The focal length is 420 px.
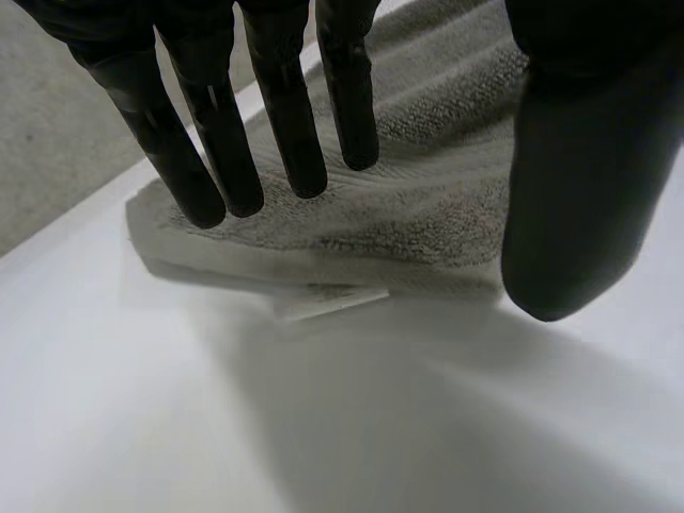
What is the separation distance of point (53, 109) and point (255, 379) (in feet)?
1.896

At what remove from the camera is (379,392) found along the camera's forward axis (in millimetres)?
134

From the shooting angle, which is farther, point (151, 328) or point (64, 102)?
point (64, 102)

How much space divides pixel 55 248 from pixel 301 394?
42.9cm

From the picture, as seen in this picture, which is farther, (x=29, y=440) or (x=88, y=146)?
(x=88, y=146)

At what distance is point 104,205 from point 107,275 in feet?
0.755

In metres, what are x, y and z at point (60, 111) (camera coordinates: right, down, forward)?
(-0.377, -0.198, 0.554)

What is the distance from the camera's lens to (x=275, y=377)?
156 mm

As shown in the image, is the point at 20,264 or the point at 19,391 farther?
the point at 20,264

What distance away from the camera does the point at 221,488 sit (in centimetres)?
13.0

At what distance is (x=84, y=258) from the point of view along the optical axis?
368 mm

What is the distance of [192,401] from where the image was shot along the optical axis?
16.6cm

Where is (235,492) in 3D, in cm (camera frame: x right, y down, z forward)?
(-3.3, 7.1, 12.7)

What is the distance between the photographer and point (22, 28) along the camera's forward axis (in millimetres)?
512

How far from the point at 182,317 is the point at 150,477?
0.085m

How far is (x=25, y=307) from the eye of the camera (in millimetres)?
343

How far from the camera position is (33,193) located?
1.837 feet
